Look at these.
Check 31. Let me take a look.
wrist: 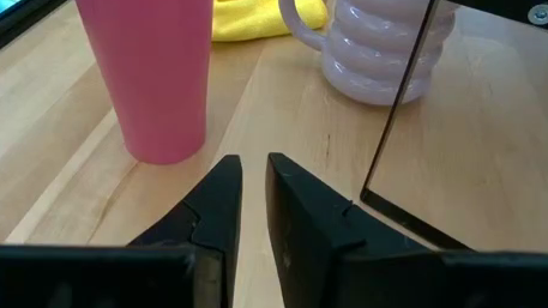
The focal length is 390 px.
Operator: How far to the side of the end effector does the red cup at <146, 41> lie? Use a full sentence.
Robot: Centering the tool tip on the red cup at <146, 41> calls for a sideways translation of 4.7 cm to the left.
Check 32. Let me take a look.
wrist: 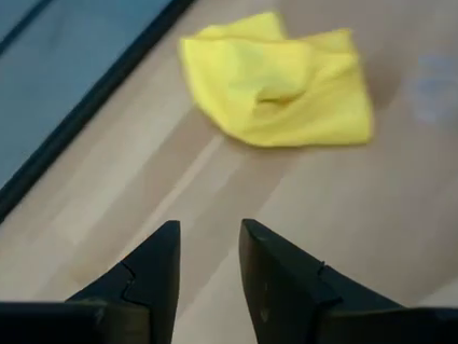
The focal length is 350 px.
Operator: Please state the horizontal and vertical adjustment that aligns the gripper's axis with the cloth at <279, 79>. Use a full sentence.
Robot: In its own frame, the gripper should go toward the cloth at <279, 79> by 10.3 cm to the right and 2.4 cm up.
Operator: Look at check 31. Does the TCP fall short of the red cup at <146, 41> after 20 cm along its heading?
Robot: no
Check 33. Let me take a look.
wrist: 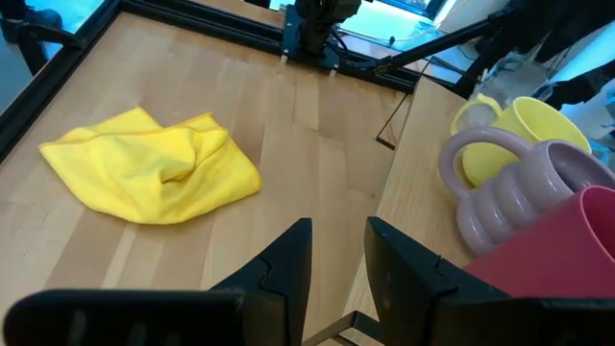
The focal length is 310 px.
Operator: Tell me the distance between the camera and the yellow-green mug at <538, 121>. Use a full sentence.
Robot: The yellow-green mug at <538, 121> lies at roughly 33.7 cm from the camera.
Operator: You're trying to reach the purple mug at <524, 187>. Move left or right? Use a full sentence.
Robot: Relative to the end effector, the purple mug at <524, 187> falls on the right.
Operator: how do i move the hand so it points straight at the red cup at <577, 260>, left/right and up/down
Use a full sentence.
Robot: Depth aside, aligning with the red cup at <577, 260> needs a move of 13.1 cm to the right and 4.2 cm down.
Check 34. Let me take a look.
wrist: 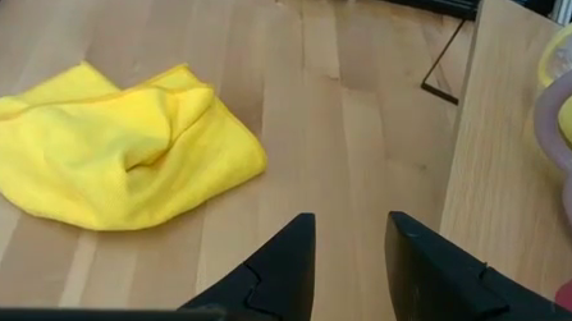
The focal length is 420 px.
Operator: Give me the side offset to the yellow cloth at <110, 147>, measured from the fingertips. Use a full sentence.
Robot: I need to move sideways to line up with the yellow cloth at <110, 147>, and the move is 17.5 cm to the left.
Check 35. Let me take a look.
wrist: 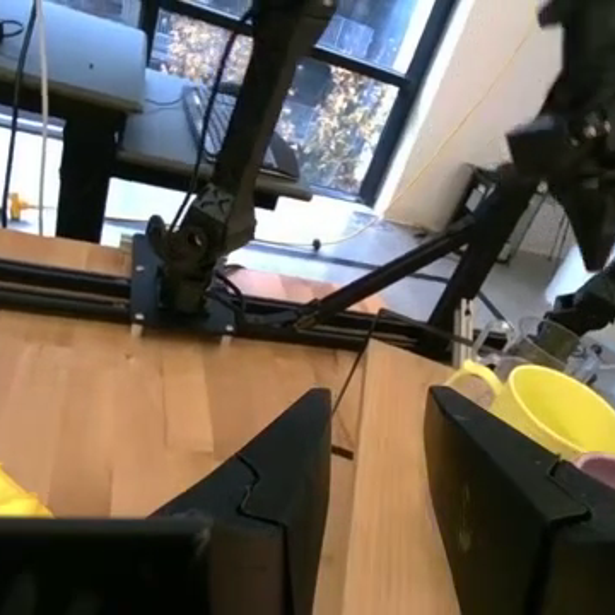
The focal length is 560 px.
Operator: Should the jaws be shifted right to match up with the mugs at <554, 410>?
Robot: yes
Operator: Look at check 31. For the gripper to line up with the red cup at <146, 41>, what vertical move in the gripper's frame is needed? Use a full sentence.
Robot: For the arm to point straight at the red cup at <146, 41>, its up/down shift in the gripper's own frame is 1.7 cm up.
